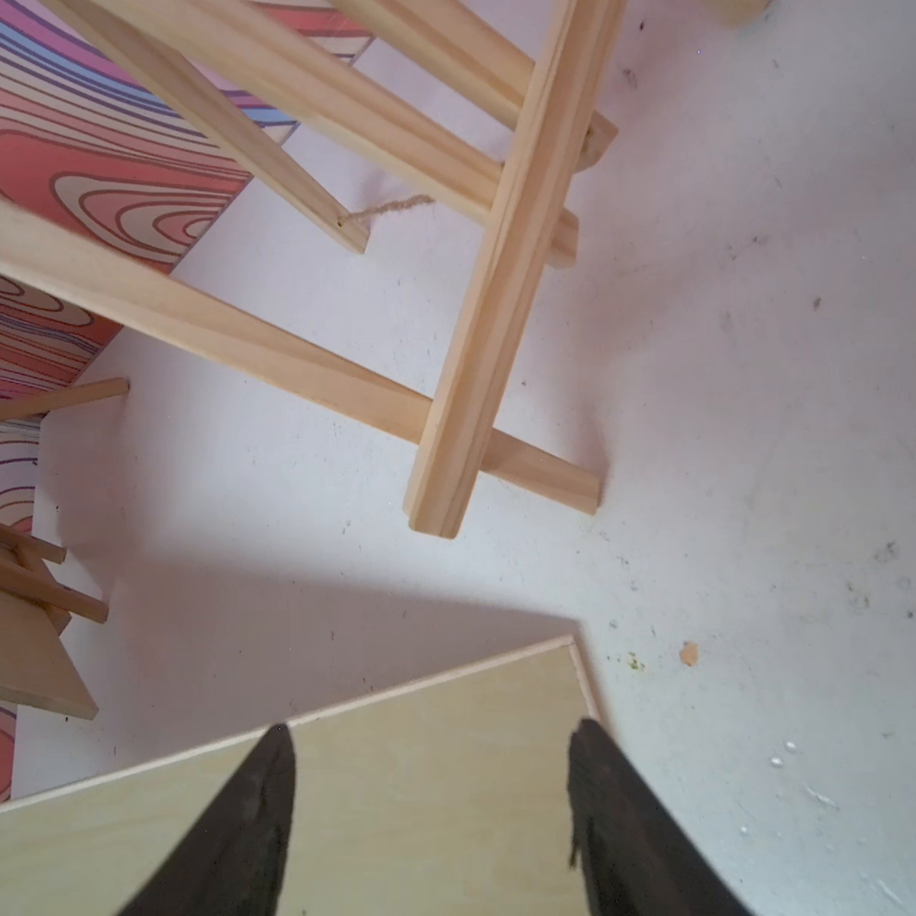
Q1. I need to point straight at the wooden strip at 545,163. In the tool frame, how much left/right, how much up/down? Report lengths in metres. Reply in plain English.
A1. In the tool frame, pointing the fingers straight at the wooden strip at 545,163 calls for a shift of 0.027 m to the right and 0.092 m up.

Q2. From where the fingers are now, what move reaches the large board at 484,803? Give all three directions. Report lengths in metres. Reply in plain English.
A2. The large board at 484,803 is 0.019 m to the right, 0.127 m down and 0.068 m forward.

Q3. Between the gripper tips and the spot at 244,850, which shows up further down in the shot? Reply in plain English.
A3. The spot at 244,850 is further down in the shot.

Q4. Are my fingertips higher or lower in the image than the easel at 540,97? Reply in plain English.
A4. In the image, the fingertips appear lower than the easel at 540,97.

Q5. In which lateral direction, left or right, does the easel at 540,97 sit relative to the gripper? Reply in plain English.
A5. For the easel at 540,97, it's right.

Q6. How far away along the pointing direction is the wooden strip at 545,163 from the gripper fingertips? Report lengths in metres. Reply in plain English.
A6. Around 0.089 m to go.

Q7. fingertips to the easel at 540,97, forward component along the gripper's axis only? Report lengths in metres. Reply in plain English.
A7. About 0.092 m.

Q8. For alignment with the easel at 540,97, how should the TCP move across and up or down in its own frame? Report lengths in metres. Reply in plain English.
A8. The sideways and vertical offset from the gripper's axis to the easel at 540,97 is 0.025 m to the right and 0.106 m up.

